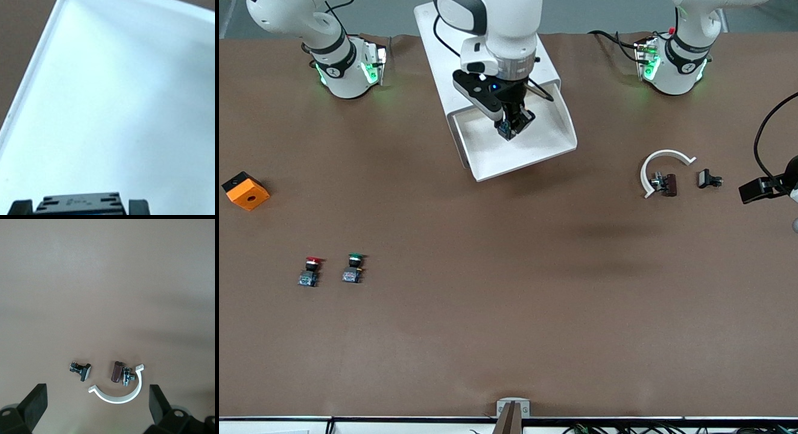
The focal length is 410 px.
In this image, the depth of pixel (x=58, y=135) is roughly 9.5 inches.
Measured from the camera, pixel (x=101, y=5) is 8.7 inches away.
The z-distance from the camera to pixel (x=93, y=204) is 6.2 inches.
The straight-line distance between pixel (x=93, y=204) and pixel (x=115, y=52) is 4.1 inches.
